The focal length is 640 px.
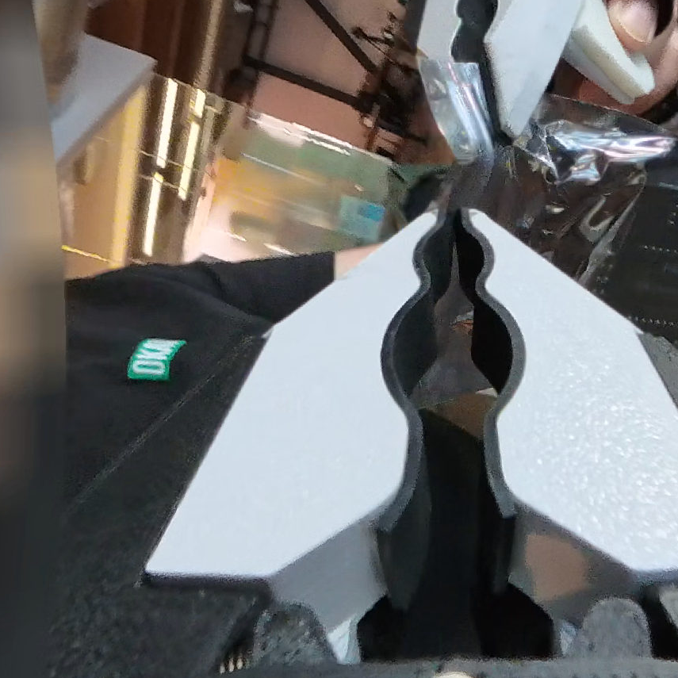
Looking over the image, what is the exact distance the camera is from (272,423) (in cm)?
8.6

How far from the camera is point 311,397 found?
0.292ft

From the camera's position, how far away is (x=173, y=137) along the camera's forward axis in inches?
182.52

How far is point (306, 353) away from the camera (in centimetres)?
9.6

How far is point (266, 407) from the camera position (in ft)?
0.291

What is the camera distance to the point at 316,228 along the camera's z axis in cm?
374.6

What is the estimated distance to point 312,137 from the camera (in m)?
4.288
